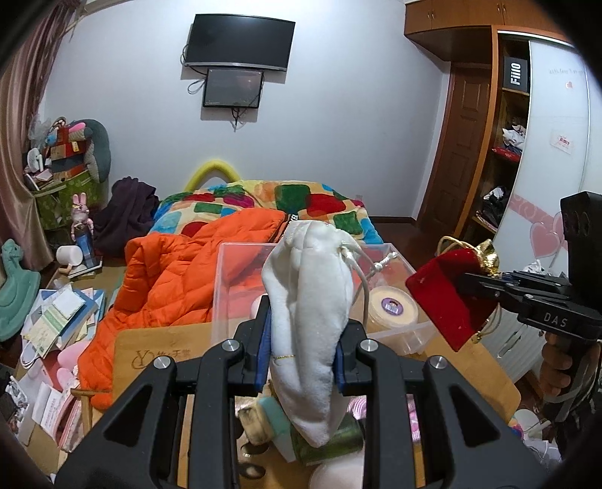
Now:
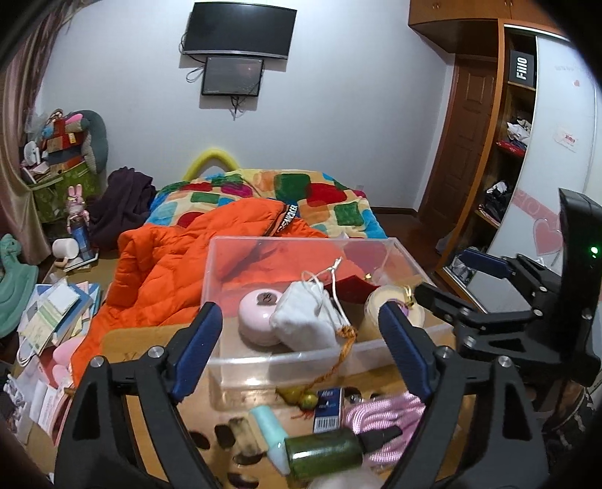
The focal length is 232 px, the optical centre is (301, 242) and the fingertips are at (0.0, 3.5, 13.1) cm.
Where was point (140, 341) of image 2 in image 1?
[153, 340]
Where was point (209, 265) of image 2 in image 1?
[219, 269]
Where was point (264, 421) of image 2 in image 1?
[270, 410]
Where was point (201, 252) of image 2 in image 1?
[209, 258]
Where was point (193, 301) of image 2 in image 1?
[201, 304]
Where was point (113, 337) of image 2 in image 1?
[127, 338]
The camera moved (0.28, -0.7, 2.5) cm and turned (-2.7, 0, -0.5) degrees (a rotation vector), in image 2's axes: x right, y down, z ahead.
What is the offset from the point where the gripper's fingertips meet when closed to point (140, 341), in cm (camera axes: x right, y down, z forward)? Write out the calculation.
Match in image 1: (153, 340)
Lens distortion: too large to triangulate
Estimated depth ~ 19.8 cm
Right of the camera ~ -18.3 cm
Down from the camera ~ 11.2 cm
From the fingertips = (right, down, depth) - fingertips = (-18.3, 11.2, 19.8) - (0.0, 3.5, 13.1) = (-18.3, 7.7, 6.7) cm
Is that point where the fingertips would close? no
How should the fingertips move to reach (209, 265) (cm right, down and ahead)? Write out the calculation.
Match in image 1: (219, 269)
Lens distortion: too large to triangulate
Estimated depth ~ 22.3 cm
Right of the camera ~ -9.4 cm
Down from the camera ~ 2.3 cm
From the fingertips = (right, down, depth) - fingertips = (-9.4, 2.3, 22.3) - (0.0, 3.5, 13.1) = (-9.4, -1.2, 9.2) cm
Is that point where the fingertips would close? no
